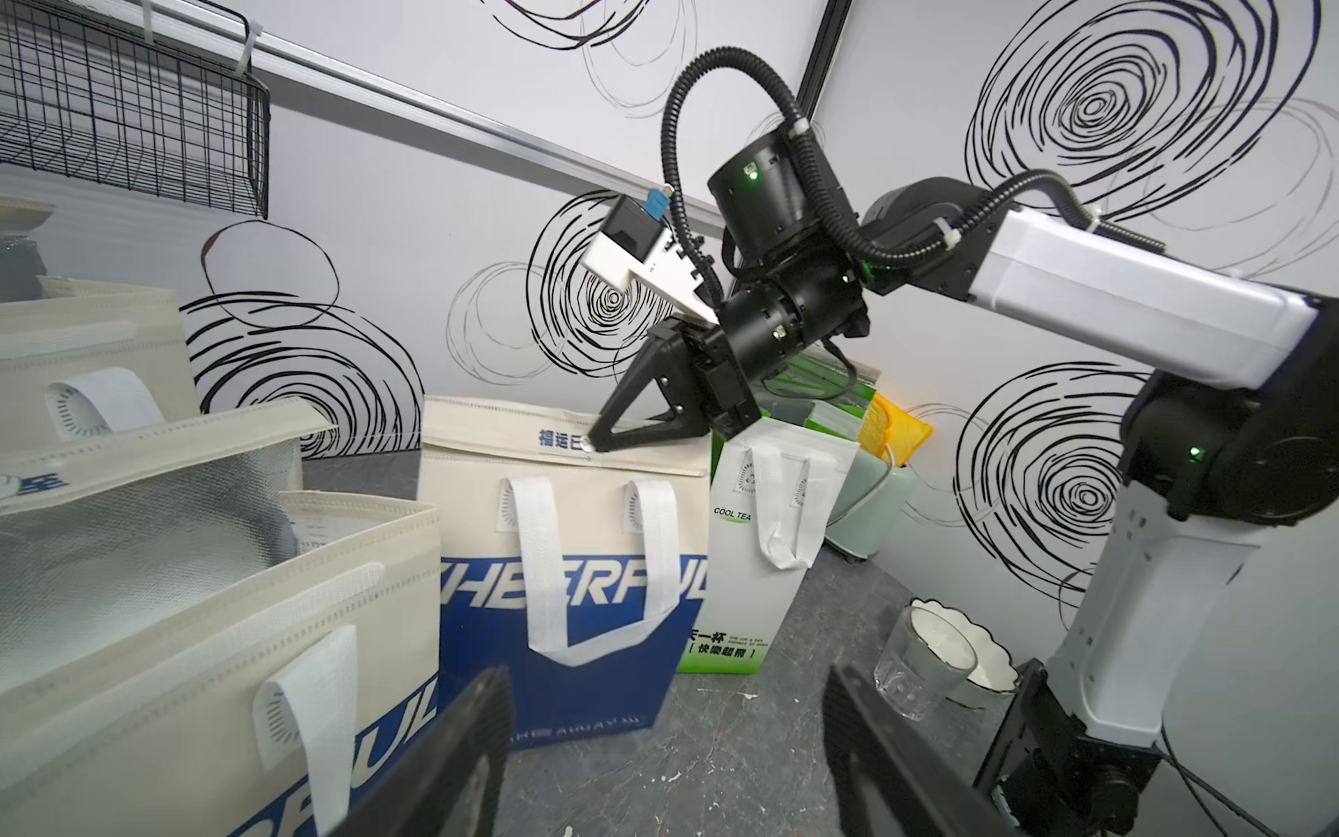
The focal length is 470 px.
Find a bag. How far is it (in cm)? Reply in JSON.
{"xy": [574, 530], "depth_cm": 30.8}
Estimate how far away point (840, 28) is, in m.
0.855
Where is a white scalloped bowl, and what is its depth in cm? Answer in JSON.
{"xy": [992, 681], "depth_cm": 55.6}
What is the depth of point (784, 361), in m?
0.322
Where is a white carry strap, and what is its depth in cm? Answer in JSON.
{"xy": [532, 492], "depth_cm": 28.7}
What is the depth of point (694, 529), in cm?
34.1
